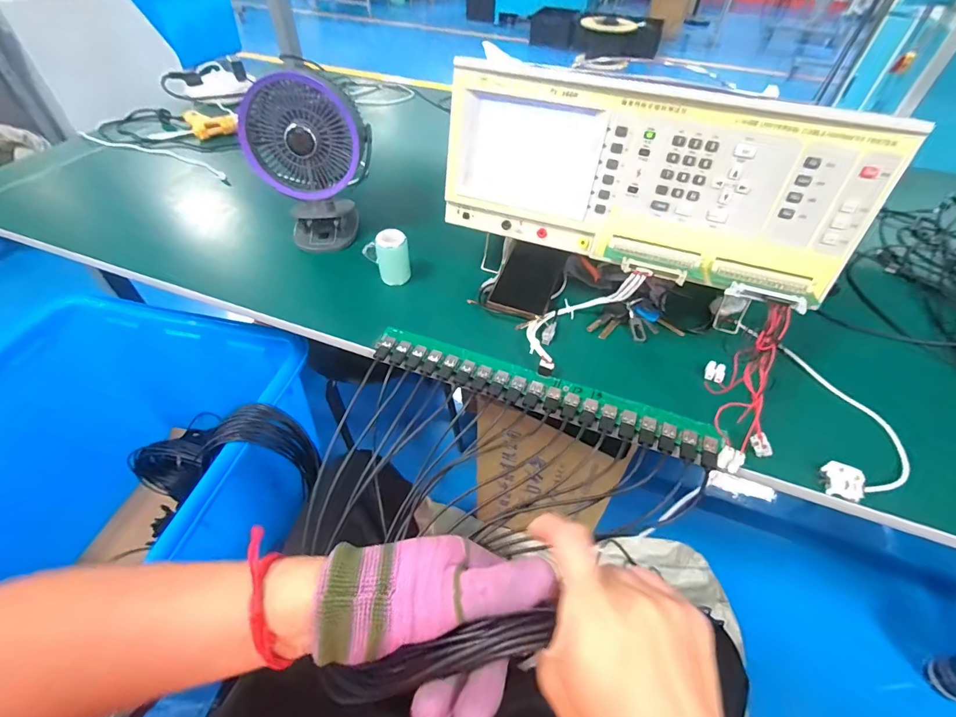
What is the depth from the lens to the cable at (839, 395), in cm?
46.6
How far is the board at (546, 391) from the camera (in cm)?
46.4
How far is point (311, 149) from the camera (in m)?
0.55
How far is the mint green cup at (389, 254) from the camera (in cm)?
57.4
